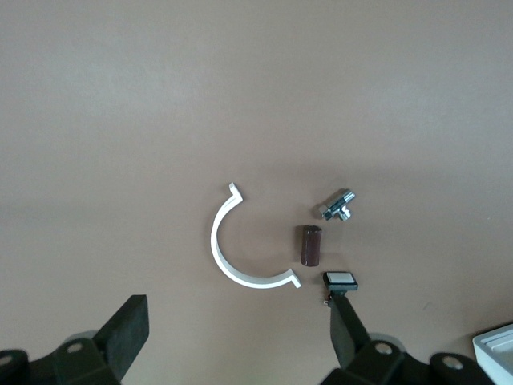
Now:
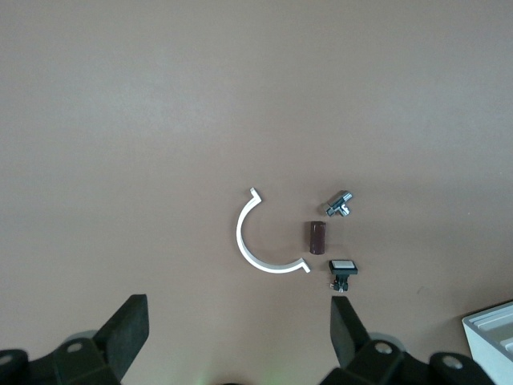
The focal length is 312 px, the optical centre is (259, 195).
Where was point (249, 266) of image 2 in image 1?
[226, 279]
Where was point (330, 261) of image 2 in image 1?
[325, 273]
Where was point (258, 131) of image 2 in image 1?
[240, 111]
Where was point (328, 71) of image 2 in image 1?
[331, 37]
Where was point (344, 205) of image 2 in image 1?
[345, 207]
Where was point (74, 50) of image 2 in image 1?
out of view
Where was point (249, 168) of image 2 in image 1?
[228, 158]
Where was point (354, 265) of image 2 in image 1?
[354, 279]
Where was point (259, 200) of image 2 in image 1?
[240, 199]
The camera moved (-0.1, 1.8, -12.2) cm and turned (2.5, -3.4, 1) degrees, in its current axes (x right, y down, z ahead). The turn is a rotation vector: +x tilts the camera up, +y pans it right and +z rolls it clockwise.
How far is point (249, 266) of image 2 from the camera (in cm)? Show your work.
In image 1: (226, 279)
Lens distortion: small
With the camera's turn undone = (226, 279) rotated by (-2.5, 3.4, -1) degrees = (246, 294)
Disparity in y = 294 - 266 = 28 px
Pixels from centre = 294 - 195 = 99 px
Depth = (focal length * move down - pixels from centre * move ahead) / disparity = (312 * 1.8 - 99 * (-12.2)) / 28 = (561.6 - (-1207.8)) / 28 = 1769.4 / 28 = 63.2 cm
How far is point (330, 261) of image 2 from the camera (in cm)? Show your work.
In image 1: (325, 273)
Lens distortion: small
With the camera's turn undone = (325, 273) rotated by (-2.5, 3.4, -1) degrees = (347, 288)
Disparity in y = 288 - 261 = 27 px
Pixels from centre = 288 - 195 = 93 px
Depth = (focal length * move down - pixels from centre * move ahead) / disparity = (312 * 1.8 - 93 * (-12.2)) / 27 = (561.6 - (-1134.6)) / 27 = 1696.2 / 27 = 62.8 cm
